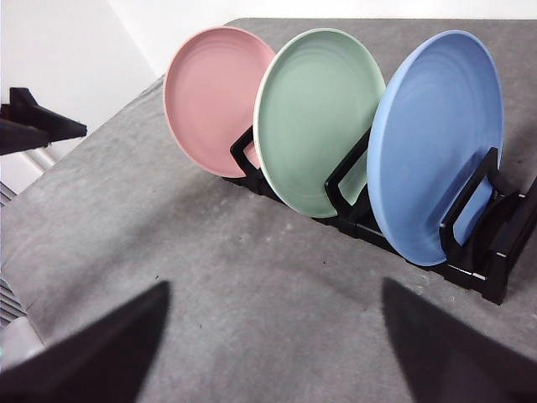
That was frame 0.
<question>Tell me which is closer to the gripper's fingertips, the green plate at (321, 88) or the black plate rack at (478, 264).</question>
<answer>The black plate rack</answer>
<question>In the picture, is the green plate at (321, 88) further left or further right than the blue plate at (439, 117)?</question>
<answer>Left</answer>
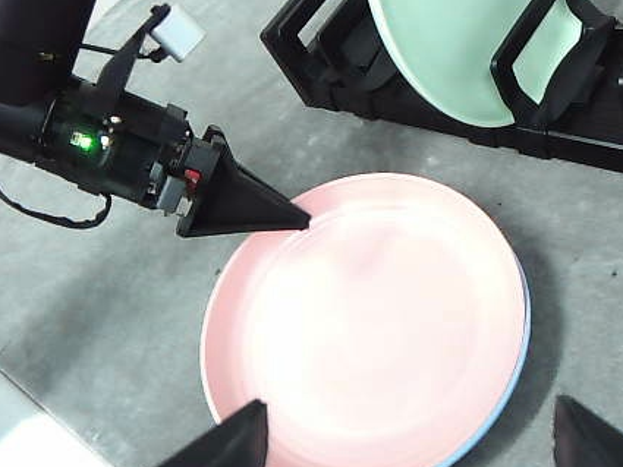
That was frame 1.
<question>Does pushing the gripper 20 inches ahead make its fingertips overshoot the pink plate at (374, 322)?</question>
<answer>Yes</answer>
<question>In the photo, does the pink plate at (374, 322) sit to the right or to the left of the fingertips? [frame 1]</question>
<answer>Left</answer>
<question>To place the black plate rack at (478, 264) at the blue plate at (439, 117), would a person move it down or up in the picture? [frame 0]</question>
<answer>Up</answer>
